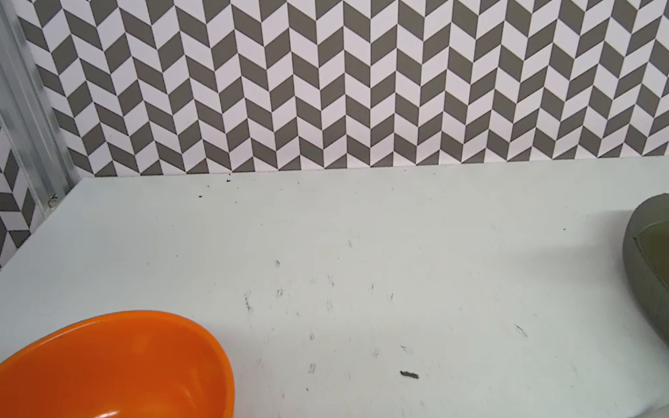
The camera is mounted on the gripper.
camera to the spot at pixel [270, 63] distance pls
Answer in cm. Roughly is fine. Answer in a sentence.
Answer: The range from the camera to the spot at pixel [270, 63] is 43 centimeters.
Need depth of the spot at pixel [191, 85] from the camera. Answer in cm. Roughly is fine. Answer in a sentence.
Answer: From the viewpoint of this photo, the spot at pixel [191, 85] is 43 centimeters away.
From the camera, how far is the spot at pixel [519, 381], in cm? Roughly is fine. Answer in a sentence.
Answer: The estimated depth of the spot at pixel [519, 381] from the camera is 25 centimeters.
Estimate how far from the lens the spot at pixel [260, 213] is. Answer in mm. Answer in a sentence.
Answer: Along the camera's viewing axis, the spot at pixel [260, 213] is 400 millimeters out.
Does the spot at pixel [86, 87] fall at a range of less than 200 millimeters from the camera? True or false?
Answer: false
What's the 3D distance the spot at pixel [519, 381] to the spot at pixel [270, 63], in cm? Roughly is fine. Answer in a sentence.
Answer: The segment joining the spot at pixel [519, 381] and the spot at pixel [270, 63] has a length of 32 centimeters.
